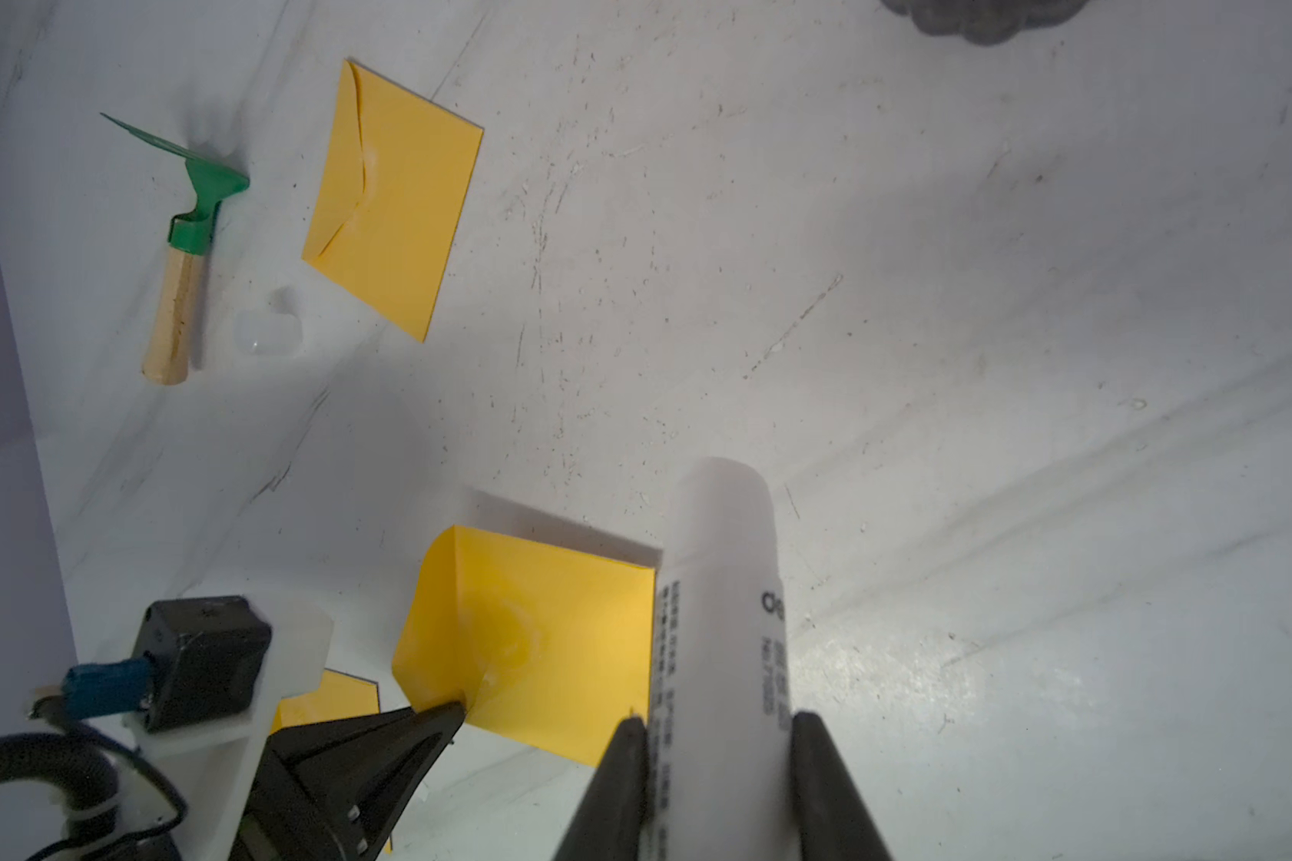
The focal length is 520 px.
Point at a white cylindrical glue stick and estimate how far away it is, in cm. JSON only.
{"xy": [720, 836], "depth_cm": 6.8}
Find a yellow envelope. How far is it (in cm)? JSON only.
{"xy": [403, 148], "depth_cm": 28.1}
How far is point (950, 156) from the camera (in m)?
0.184
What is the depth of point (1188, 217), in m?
0.161
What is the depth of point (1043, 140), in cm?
17.4
